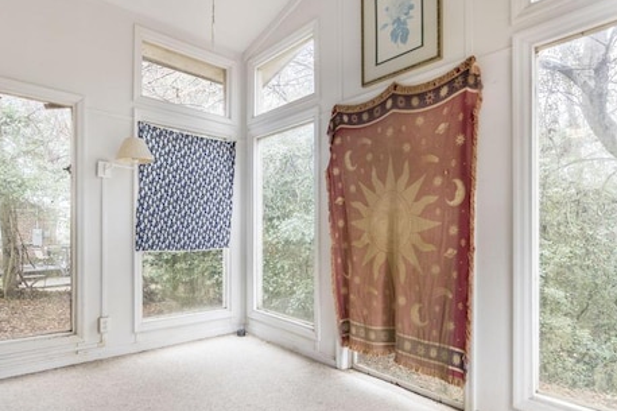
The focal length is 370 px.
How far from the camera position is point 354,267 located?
9.66 feet

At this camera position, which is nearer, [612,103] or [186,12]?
[612,103]

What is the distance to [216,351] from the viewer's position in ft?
11.2

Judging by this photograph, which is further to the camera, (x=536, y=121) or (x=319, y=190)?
(x=319, y=190)

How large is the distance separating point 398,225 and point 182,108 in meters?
2.43

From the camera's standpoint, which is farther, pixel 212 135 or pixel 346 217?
pixel 212 135

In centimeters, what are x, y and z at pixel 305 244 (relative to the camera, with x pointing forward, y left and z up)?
(346, 4, -37)

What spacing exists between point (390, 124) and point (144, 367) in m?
2.77

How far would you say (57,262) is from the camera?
115 inches

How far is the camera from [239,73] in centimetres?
415

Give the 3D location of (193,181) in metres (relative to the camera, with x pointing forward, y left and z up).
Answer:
(3.69, 1.19, 0.24)

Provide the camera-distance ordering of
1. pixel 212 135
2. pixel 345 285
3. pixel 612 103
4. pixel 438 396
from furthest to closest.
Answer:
pixel 212 135
pixel 345 285
pixel 438 396
pixel 612 103

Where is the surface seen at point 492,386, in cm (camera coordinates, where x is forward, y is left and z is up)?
(220, -107, -106)

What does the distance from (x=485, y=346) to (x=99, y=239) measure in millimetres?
3066

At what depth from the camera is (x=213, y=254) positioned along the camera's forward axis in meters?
3.91

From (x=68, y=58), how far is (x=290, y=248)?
2571 millimetres

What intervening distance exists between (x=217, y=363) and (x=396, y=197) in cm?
206

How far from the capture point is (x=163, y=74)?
362cm

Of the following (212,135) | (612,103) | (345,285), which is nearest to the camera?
(612,103)

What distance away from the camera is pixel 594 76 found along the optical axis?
6.58ft

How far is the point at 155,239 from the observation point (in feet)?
11.3

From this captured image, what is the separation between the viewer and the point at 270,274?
386 centimetres

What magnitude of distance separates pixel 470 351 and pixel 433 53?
1.92m
